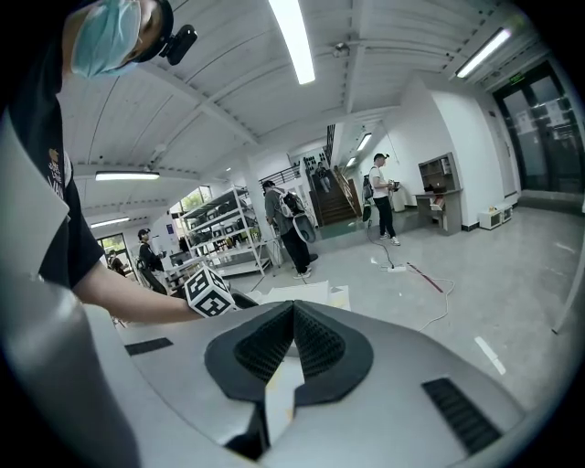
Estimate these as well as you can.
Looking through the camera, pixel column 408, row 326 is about 0.75 meters away.
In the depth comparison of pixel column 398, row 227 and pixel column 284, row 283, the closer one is pixel column 284, row 283.
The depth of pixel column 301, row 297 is 0.47 meters.
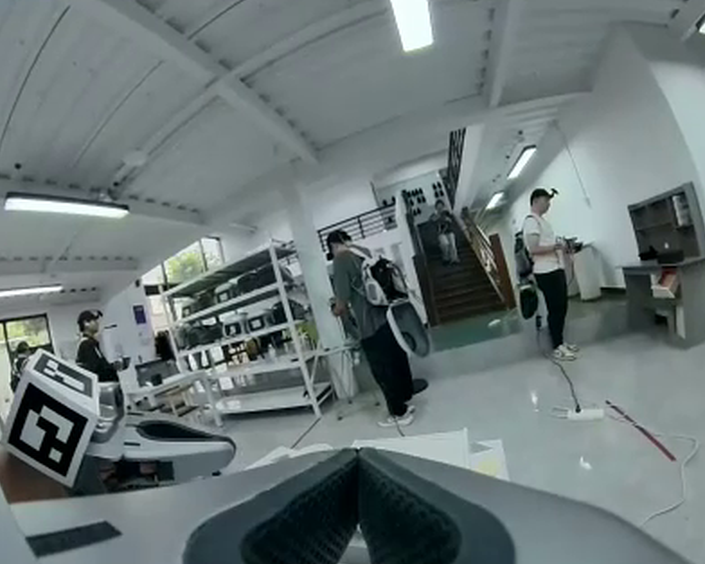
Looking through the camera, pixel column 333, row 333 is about 2.98 meters away.
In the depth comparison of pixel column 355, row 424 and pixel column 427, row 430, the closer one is pixel column 427, row 430.
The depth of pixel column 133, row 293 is 4.24 meters.
